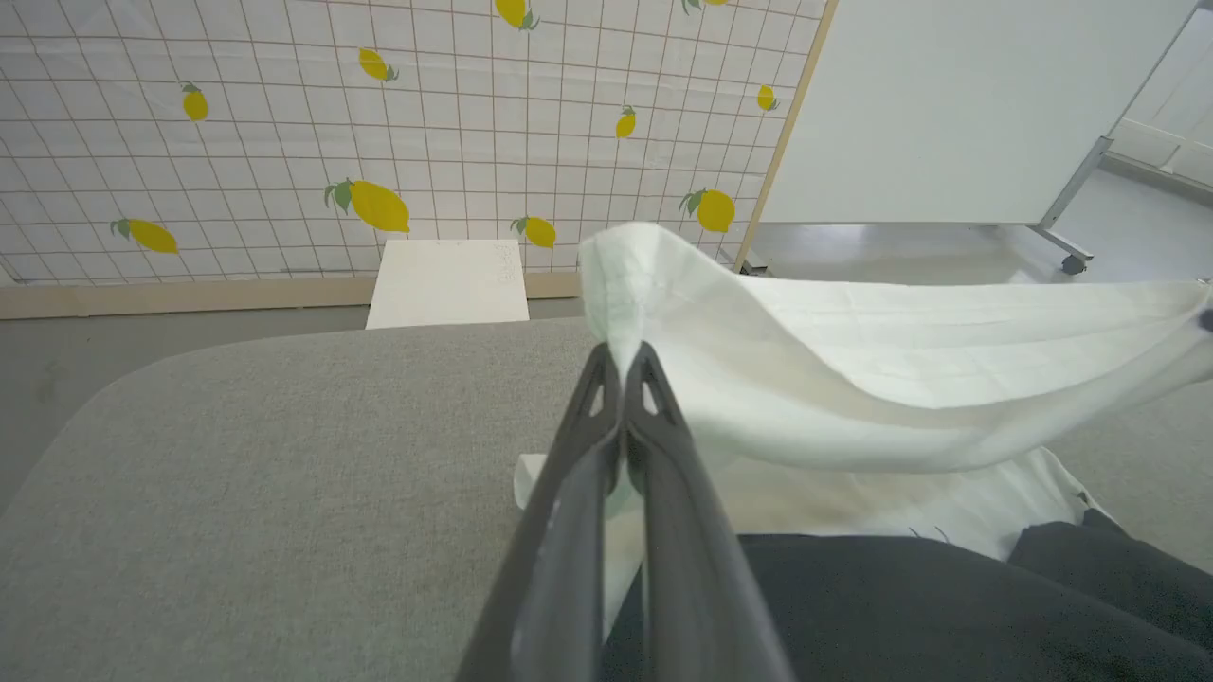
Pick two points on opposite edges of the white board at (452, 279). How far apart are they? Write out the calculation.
Real size ≈ 21.9 cm
Opposite edges: (376, 284), (523, 276)
Size in the image = sqrt((523 - 376)^2 + (284 - 276)^2) = 147 px
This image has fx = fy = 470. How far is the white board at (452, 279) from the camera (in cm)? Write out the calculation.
Depth = focal length * real size / size in the image = 470 * 21.9 / 147 = 70.0 cm
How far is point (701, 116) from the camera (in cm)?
74.6
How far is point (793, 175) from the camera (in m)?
1.075
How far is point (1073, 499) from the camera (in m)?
0.269
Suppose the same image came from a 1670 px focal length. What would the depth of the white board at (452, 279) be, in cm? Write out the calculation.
Depth = focal length * real size / size in the image = 1670 * 21.9 / 147 = 248.8 cm
